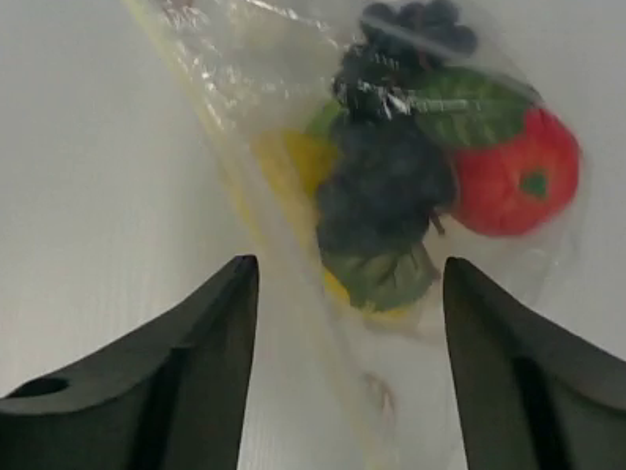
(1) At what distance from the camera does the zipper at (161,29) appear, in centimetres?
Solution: 38 cm
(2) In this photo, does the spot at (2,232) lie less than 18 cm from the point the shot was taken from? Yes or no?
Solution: No
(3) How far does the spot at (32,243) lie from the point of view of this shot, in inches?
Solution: 15 in
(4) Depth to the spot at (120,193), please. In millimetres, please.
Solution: 379 mm
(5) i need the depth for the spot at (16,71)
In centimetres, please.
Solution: 37 cm
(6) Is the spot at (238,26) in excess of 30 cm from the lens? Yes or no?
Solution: Yes
